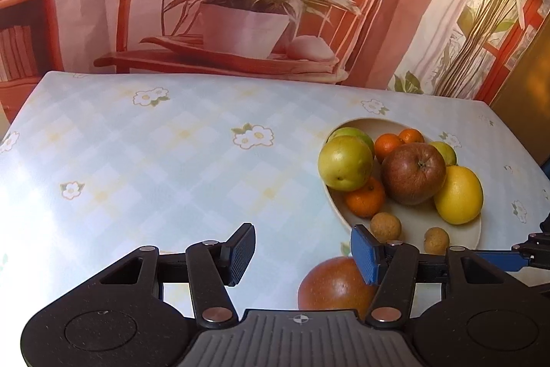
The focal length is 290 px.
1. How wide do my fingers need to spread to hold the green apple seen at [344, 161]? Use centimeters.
4.5cm
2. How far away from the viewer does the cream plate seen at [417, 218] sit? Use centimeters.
27.6cm
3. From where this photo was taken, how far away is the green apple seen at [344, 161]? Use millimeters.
223mm
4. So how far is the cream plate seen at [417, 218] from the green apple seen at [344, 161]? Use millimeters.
116mm
